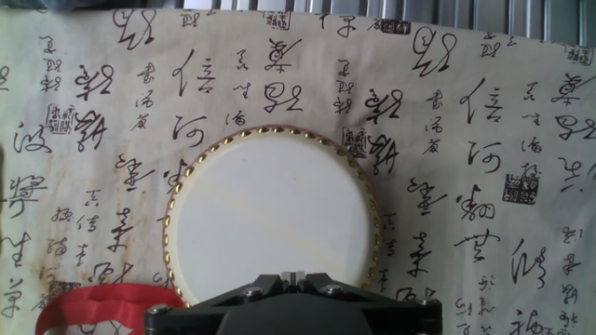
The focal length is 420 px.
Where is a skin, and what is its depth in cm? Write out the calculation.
Location: (270, 228)
Opposite edges: (164, 222), (373, 200)
Apparent size = sqrt((373 - 164)^2 + (222 - 200)^2) = 210 px
Actual size: about 15.4 cm
Depth = focal length * actual size / apparent size = 420 * 15.4 / 210 = 30.8 cm
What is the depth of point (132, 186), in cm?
41.5
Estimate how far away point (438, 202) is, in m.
0.416
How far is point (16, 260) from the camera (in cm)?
40.4
